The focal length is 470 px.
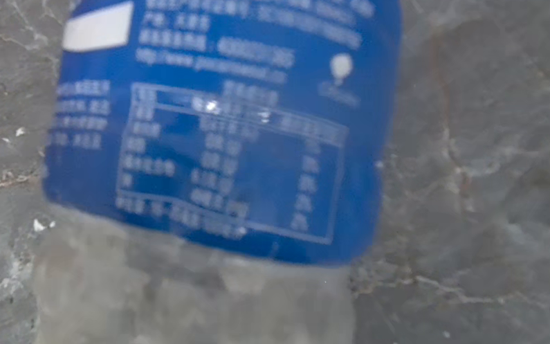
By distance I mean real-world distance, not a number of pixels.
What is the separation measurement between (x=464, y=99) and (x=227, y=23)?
8.0 cm

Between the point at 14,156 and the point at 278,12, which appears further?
the point at 14,156

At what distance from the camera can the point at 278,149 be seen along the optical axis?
0.217 ft

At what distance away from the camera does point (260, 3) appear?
65 mm

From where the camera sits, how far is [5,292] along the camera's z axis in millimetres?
127

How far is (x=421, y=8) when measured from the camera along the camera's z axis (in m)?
0.127

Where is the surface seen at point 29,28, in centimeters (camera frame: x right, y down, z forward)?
(-7.6, -4.1, 12.9)

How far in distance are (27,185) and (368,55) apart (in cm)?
10.5

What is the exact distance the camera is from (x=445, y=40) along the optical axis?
12.7 cm

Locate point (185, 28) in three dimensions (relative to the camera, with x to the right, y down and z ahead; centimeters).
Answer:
(-1.3, -1.9, 6.4)

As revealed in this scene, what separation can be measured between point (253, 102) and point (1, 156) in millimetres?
102

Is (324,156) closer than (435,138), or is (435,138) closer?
(324,156)

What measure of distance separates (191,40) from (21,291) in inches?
4.06

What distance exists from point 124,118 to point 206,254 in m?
0.022

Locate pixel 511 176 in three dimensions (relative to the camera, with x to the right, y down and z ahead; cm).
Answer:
(5.3, 0.1, 12.6)

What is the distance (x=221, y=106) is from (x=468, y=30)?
0.281ft

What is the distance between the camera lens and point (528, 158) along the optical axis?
0.126 metres

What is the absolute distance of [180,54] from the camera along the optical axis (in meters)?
0.063

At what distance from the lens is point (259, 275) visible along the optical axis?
68 mm

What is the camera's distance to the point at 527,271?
0.125 meters
